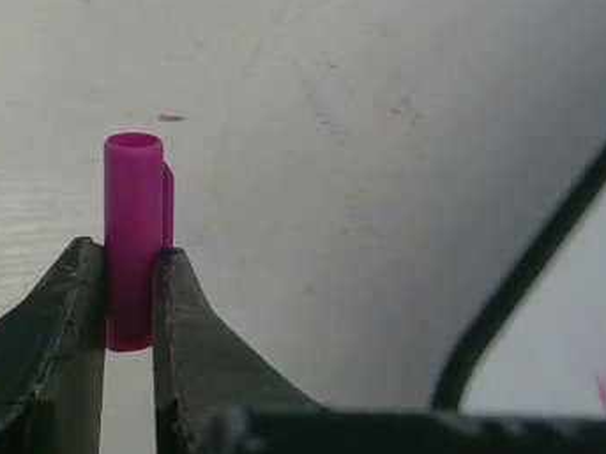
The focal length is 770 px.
<question>From where this photo was taken, how far away is the spot at pixel column 446, row 152? In centimeters, please. Reply in plain English.</question>
<answer>The spot at pixel column 446, row 152 is at a depth of 41.4 cm.</answer>
<question>At what distance from the camera does the spot at pixel column 126, row 249 appear? In centimeters, please. Reply in plain English.</question>
<answer>Looking through the camera, the spot at pixel column 126, row 249 is about 13.7 cm away.</answer>
<question>At what distance from the camera does the spot at pixel column 340, row 152 appear? In centimeters, please. Reply in plain English.</question>
<answer>The spot at pixel column 340, row 152 has a depth from the camera of 39.0 cm.</answer>
<question>Tell me if the spot at pixel column 338, row 135 is nearer to the camera than 80 cm. Answer yes or no.</question>
<answer>yes</answer>
<question>how far the spot at pixel column 126, row 249 from the spot at pixel column 340, row 152
In centimeters, please. Reply in plain English.</question>
<answer>The Euclidean distance from the spot at pixel column 126, row 249 to the spot at pixel column 340, row 152 measures 26.1 cm.</answer>
<question>Please report the distance between the lens and the spot at pixel column 348, row 232. In centimeters, please. Reply in plain English.</question>
<answer>From where the picture was taken, the spot at pixel column 348, row 232 is about 38.5 cm away.</answer>
<question>How far does the camera sit from the spot at pixel column 580, row 260? In centimeters, please. Reply in plain English.</question>
<answer>The spot at pixel column 580, row 260 has a depth from the camera of 21.1 cm.</answer>
